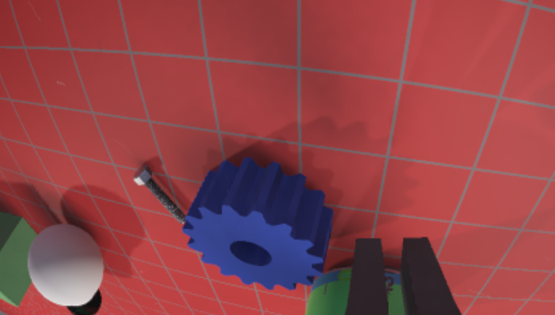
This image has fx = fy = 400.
How far away from the viewer does the gear located at (x=262, y=223) sit?

0.111 m.

How far away from the viewer does the bulb located at (x=68, y=269) sit?

0.173 m.

How far away from the viewer does the bolt located at (x=159, y=192) sit?

0.145 m.

How far away from the viewer does pixel (x=90, y=43) sit?

0.110 m.

How far away from the viewer does the block located at (x=0, y=256) sit?

0.204 m.

